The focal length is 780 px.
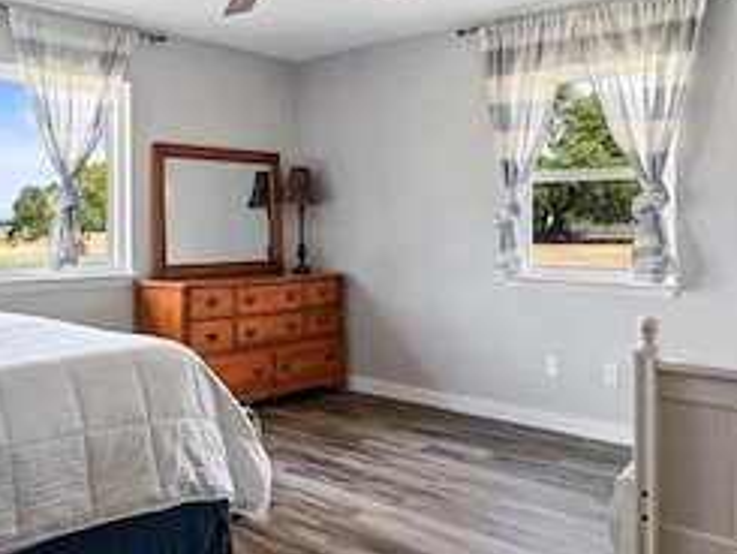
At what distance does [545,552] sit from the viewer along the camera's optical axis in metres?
3.01

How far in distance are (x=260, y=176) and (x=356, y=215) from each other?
74cm

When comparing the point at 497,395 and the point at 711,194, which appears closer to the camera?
the point at 711,194

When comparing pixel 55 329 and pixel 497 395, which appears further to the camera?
pixel 497 395

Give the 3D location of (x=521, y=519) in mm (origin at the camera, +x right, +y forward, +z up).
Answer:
(567, 3316, -954)

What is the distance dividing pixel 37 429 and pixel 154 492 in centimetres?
40

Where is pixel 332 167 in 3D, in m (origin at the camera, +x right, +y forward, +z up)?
(-0.30, 5.55, 0.80)

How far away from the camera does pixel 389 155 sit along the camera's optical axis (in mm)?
5260

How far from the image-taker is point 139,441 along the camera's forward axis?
6.88 ft

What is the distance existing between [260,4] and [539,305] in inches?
91.9

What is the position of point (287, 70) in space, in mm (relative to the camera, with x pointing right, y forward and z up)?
(-637, 5640, 1532)

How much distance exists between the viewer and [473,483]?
12.3ft

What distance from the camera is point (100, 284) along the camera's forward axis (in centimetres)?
446

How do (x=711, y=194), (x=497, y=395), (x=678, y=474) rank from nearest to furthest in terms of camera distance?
(x=678, y=474) < (x=711, y=194) < (x=497, y=395)

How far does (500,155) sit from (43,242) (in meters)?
2.73

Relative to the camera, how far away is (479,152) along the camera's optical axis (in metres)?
4.87

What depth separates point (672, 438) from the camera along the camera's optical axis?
2294mm

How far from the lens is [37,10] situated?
397 cm

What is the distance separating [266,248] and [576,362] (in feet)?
7.24

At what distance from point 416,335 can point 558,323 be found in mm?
951

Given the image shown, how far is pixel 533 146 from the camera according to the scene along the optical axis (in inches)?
182

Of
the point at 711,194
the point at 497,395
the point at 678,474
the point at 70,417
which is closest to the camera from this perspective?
the point at 70,417

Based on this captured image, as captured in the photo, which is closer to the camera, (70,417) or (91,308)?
(70,417)
